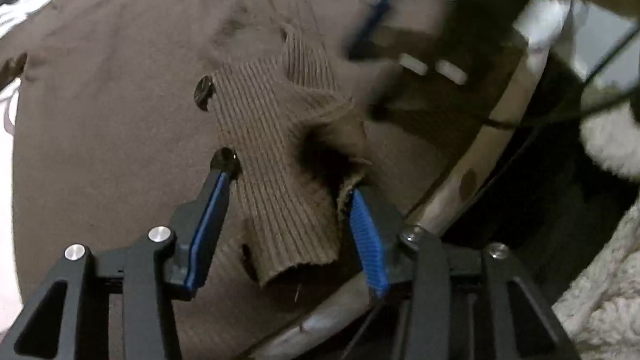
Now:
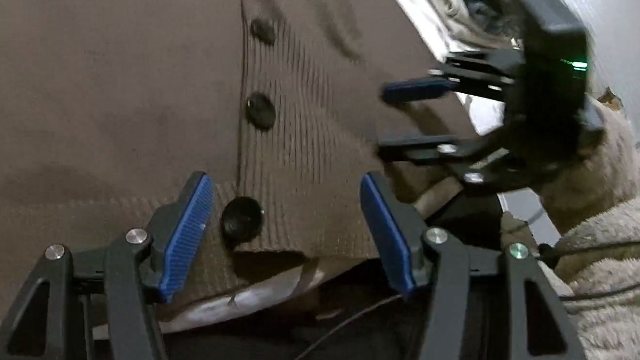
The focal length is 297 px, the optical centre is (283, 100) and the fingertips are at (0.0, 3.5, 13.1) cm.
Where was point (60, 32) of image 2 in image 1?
[79, 175]
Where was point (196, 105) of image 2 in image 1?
[197, 178]
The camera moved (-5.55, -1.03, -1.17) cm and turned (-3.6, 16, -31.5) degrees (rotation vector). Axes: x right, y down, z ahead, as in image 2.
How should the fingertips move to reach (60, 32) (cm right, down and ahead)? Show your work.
Match in image 1: (79, 175)
Lens distortion: too large to triangulate
Depth: about 13.2 cm
Right of the camera: about -12.8 cm
Down from the camera: about -3.9 cm
Offset = (right, down, depth) - fingertips = (-12.8, -3.9, 13.2) - (0.0, 3.5, 13.1) = (-12.8, -7.4, 0.1) cm
Would closing now pinch that exact spot? no
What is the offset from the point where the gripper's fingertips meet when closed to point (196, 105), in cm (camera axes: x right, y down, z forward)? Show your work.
Match in image 1: (197, 178)
Lens distortion: small
With the camera's turn undone = (197, 178) rotated by (3.6, -16, 31.5) degrees = (73, 81)
Disparity in x = 73 - 196 = -123 px
Pixels from centre = 73 - 283 = -210 px
Depth = (focal length * move right - pixels from centre * move ahead) / disparity = (297 * (-5.55) - (-210) * (-1.17)) / (-123) = (-1648.35 - 245.7) / (-123) = -1894.05 / (-123) = 15.4 cm
Right of the camera = (x - centre x) * depth / focal length = (196 - 283) * 15.4 / 297 = -4.5 cm
Down from the camera = (y - centre y) * depth / focal length = (105 - 100) * 15.4 / 297 = 0.3 cm
Offset = (right, down, depth) - fingertips = (-4.5, 0.3, 15.4) - (0.0, 3.5, 13.1) = (-4.5, -3.2, 2.3) cm
Would closing now pinch that exact spot? no
